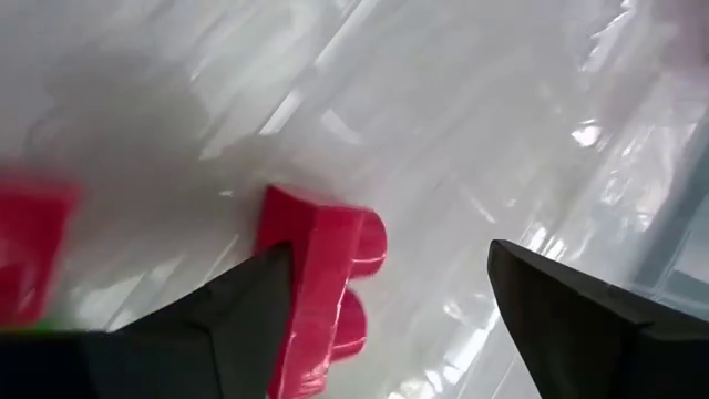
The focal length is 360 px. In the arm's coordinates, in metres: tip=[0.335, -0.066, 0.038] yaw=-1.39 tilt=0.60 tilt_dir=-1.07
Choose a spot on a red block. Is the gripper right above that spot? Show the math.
Red block: at (320, 276)
Where the gripper would land: (361, 248)
Gap right in the image ≈ -0.018 m
Gap up in the image ≈ -0.004 m
Image right, in the arm's axes = (cos(yaw), sin(yaw)) = (cos(-1.39), sin(-1.39)) = (0.180, -0.984)
Image up, in the arm's axes = (-sin(yaw), cos(yaw)) = (0.984, 0.180)
Move = gap right × image right + gap up × image up = -0.018 × (0.180, -0.984) + (-0.004) × (0.984, 0.180) = (-0.007, 0.017) m
Goal = tip + move = (0.335, -0.066) + (-0.007, 0.017) = (0.328, -0.049) m
Length of the move = √((-0.007)² + 0.017²) = 0.018 m
Lined up (within 0.02 m)? 0.018 < 0.02, so yes
